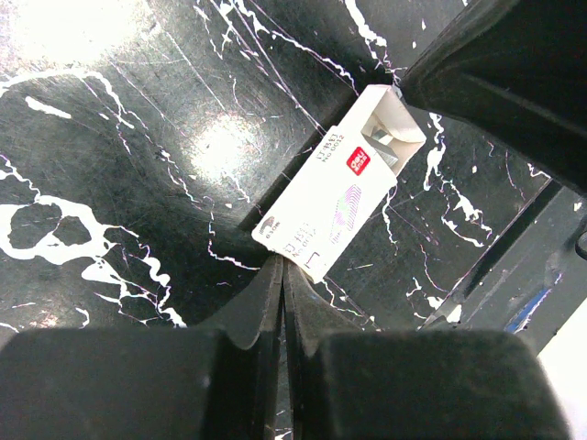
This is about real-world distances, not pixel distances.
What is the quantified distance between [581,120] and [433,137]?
8.4 cm

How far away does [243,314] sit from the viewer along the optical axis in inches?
3.38

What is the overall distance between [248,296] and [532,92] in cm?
9.2

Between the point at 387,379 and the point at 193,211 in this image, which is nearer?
the point at 387,379

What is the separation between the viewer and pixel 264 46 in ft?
0.398

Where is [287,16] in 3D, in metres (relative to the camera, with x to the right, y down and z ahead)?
(0.000, -0.070, 0.121)

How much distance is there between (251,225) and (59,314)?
0.073 metres

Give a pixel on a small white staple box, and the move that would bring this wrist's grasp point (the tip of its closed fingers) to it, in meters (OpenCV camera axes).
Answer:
(335,197), offset (0.019, -0.027, -0.019)

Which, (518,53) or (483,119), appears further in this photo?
(483,119)

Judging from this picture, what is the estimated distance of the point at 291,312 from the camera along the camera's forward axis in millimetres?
88

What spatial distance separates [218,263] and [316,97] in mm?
74

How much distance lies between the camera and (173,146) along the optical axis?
11.9 cm

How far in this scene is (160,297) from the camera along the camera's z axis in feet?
0.441

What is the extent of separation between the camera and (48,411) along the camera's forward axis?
2.9 cm

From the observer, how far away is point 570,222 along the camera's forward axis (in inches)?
9.63

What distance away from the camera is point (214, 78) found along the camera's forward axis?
0.387 ft

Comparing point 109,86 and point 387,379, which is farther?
point 109,86

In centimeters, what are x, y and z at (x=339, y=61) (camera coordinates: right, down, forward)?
(2.0, -6.1, 13.5)
